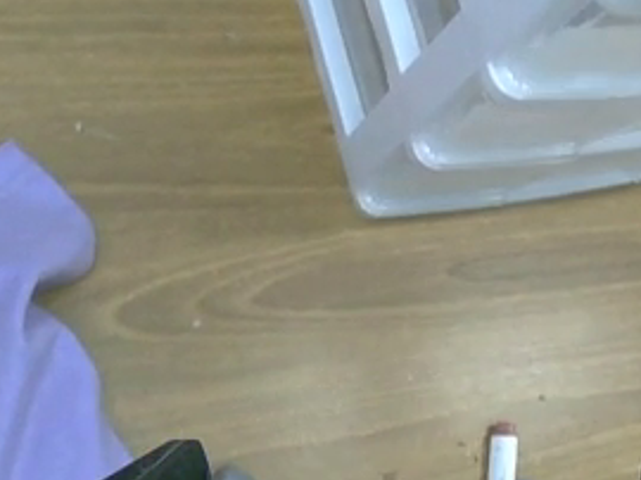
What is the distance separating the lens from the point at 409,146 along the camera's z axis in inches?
14.80

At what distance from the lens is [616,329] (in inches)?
18.27

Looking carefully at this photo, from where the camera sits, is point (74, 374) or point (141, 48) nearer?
point (74, 374)

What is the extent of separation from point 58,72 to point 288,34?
0.10 meters

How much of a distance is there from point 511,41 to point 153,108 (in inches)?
7.07

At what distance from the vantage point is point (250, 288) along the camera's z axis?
41.3 centimetres

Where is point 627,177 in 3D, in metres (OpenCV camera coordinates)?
(0.163, -0.034, 0.482)

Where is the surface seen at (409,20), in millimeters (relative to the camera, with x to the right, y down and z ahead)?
(36, -86, 377)

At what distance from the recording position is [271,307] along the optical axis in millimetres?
413

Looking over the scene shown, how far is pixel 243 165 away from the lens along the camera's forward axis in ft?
1.40

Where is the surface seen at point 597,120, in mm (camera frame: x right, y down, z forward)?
(109, -48, 363)

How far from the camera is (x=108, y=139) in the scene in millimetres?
413

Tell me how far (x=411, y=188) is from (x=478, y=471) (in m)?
0.13

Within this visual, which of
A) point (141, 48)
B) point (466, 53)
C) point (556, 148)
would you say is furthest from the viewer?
point (141, 48)

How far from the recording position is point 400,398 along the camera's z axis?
419 mm

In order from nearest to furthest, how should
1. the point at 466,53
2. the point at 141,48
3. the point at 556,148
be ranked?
the point at 466,53 < the point at 556,148 < the point at 141,48

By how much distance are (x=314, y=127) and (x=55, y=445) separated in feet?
0.62

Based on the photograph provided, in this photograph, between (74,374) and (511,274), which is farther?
(511,274)

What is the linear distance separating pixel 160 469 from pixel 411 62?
0.26m

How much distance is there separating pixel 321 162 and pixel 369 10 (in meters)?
0.08

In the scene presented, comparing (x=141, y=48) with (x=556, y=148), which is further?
(x=141, y=48)

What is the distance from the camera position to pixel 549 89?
0.32m

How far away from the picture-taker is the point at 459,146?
37.1 centimetres
